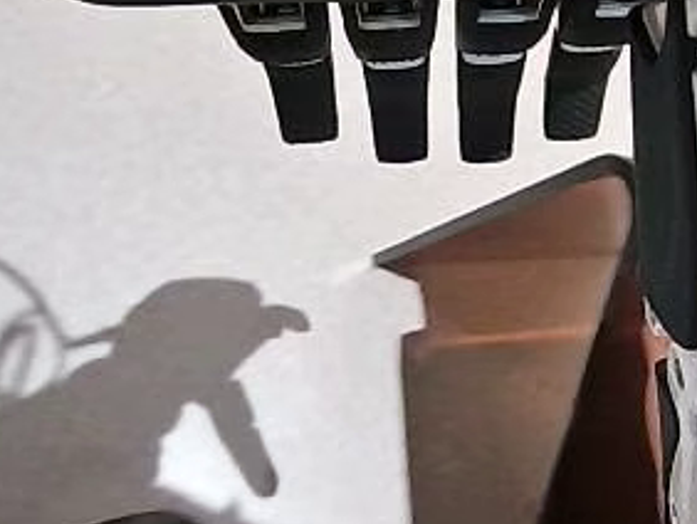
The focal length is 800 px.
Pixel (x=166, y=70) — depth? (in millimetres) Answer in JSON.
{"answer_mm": 652}

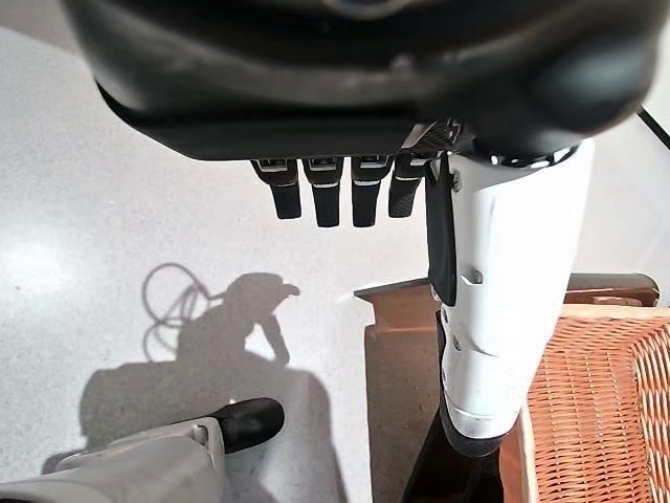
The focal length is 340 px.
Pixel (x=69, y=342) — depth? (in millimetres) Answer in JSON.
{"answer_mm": 482}

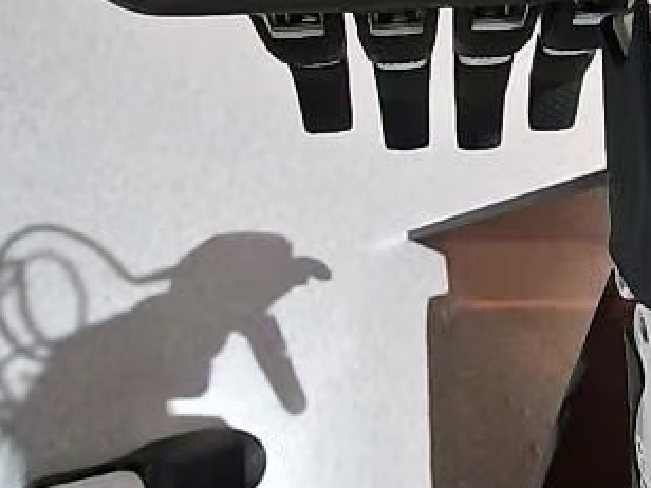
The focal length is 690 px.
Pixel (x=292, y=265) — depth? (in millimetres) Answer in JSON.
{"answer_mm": 631}

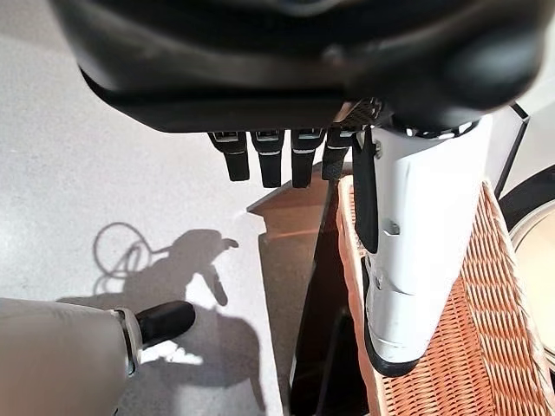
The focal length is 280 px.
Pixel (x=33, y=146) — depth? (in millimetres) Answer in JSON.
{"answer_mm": 523}

